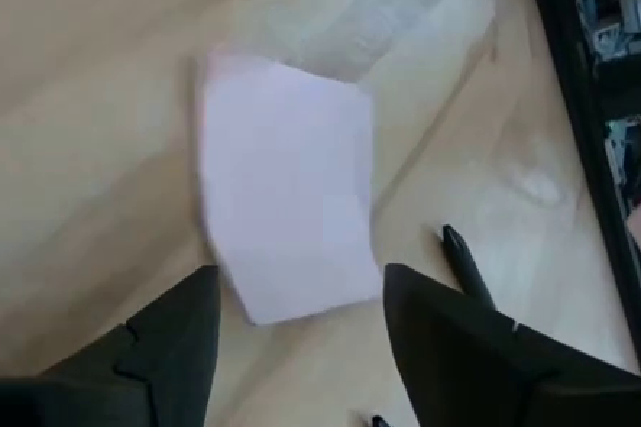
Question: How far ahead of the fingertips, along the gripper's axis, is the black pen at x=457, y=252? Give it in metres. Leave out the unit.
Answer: 0.087

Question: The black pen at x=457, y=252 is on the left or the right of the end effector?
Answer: right

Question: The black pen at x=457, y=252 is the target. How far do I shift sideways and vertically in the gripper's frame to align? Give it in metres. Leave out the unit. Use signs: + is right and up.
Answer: (0.077, -0.035)

